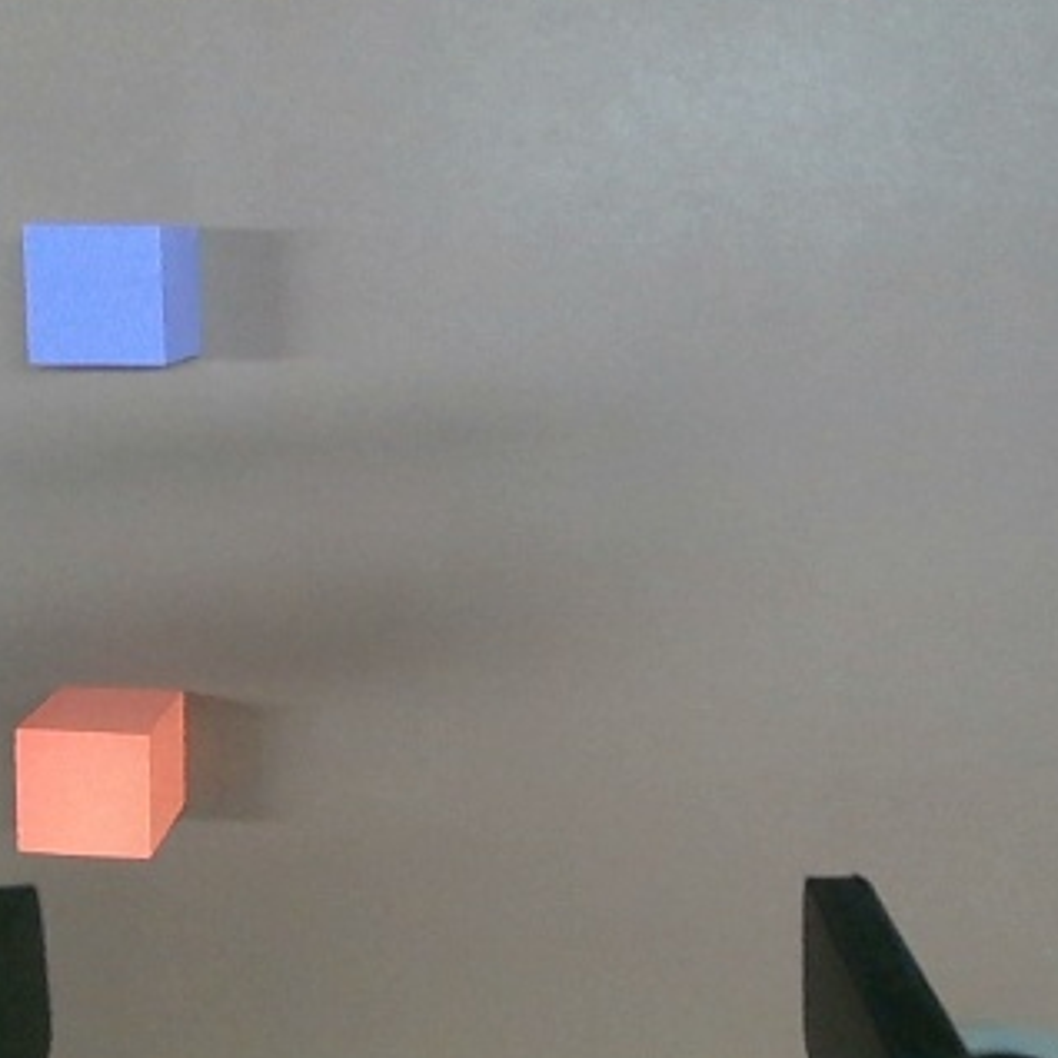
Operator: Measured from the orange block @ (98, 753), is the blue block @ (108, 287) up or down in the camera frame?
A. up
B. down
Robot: A.
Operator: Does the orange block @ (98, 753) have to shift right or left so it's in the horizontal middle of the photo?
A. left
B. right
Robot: B.
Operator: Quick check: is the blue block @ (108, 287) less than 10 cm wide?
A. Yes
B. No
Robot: A.
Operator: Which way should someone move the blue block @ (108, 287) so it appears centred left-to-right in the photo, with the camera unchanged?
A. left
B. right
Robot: B.
